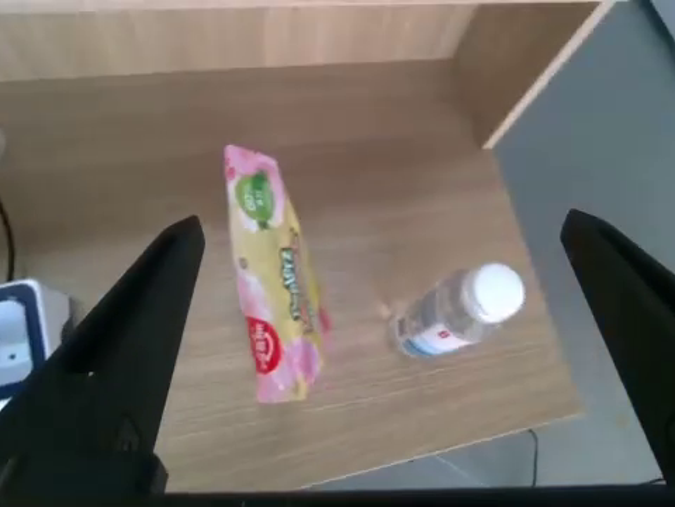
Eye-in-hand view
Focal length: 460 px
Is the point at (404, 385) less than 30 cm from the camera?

No

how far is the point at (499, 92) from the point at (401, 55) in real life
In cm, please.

13.8 cm

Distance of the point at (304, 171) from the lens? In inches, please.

20.6 in

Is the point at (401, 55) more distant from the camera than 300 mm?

Yes

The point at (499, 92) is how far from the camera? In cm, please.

53.4 cm

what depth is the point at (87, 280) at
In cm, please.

45.1 cm

